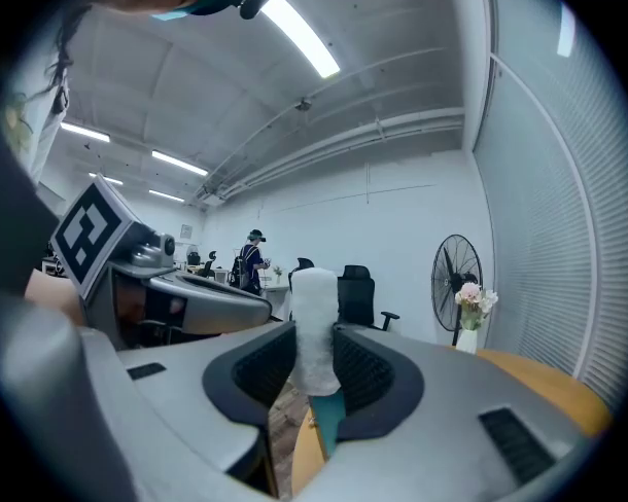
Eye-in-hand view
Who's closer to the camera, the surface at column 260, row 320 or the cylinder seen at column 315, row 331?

The cylinder seen at column 315, row 331

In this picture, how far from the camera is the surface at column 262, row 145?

2.8m

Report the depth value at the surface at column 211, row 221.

5.5m

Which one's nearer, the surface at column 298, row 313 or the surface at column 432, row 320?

The surface at column 298, row 313

